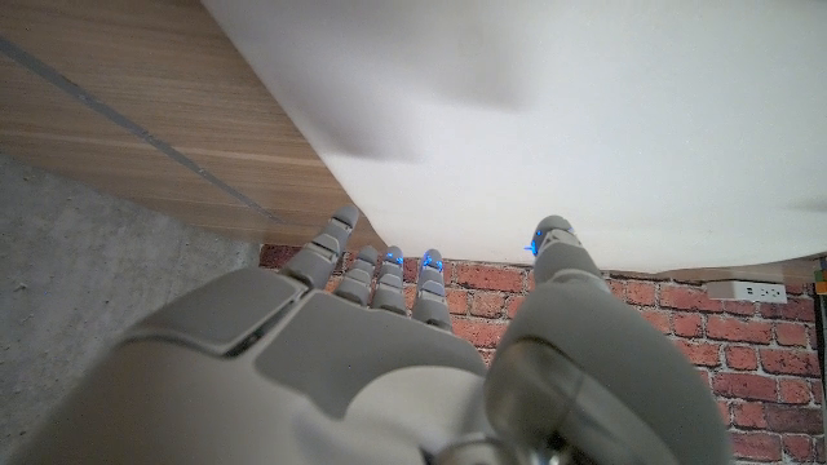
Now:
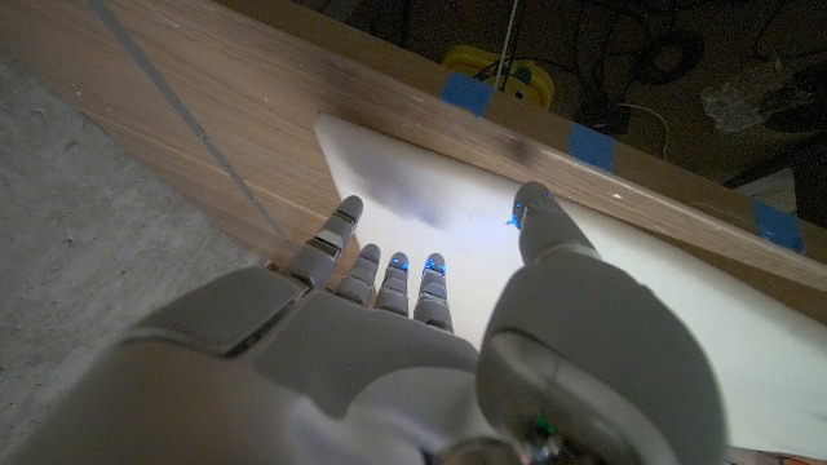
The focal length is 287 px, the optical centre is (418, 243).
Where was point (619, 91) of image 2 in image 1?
out of view
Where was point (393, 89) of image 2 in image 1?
out of view
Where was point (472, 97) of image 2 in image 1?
out of view
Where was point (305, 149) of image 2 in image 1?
[211, 51]
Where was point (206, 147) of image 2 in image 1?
[103, 116]
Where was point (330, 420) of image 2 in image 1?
on the gripper
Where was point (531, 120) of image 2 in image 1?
out of view
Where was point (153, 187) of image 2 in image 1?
[92, 202]
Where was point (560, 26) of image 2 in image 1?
out of view
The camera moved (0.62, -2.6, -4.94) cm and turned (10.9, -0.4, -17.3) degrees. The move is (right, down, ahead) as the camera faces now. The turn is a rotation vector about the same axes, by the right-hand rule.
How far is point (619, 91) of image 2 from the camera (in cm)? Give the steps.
Match in image 1: out of view, so can't triangulate
Depth by eye ≈ 89.6 cm
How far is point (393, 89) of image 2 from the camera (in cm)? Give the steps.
Match in image 1: out of view, so can't triangulate
Depth by eye ≈ 14.5 cm
